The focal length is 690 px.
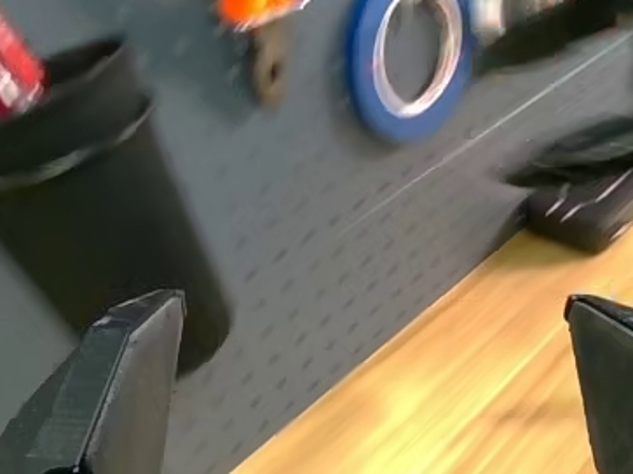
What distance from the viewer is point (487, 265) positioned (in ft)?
1.988

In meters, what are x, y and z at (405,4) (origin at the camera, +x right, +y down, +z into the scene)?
(0.055, -0.145, 0.437)

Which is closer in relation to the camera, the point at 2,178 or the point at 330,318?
the point at 2,178

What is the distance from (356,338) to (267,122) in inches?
7.72

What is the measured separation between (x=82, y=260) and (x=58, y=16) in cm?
12.9

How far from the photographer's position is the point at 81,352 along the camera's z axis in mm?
98

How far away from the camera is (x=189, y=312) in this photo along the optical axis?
26.3 centimetres

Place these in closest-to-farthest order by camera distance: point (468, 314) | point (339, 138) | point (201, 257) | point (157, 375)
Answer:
point (157, 375)
point (201, 257)
point (339, 138)
point (468, 314)

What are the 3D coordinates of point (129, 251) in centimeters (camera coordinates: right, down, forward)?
(-6.4, 0.5, 23.8)

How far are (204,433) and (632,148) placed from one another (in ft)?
0.995

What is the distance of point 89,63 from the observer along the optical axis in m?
0.272

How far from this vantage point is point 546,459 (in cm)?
43.3

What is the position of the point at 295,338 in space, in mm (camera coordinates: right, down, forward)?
(-15, 70, 473)

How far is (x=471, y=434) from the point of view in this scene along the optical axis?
46.1 cm

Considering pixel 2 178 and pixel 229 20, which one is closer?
pixel 2 178

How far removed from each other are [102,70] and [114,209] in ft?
0.146

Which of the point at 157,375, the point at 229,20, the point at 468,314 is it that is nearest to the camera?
the point at 157,375

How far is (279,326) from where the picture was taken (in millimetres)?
458

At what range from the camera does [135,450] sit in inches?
3.86

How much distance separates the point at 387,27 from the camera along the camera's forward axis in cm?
43.4

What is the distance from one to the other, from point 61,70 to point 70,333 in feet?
0.336

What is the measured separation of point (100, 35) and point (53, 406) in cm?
26.6

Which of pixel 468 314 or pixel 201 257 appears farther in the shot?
pixel 468 314
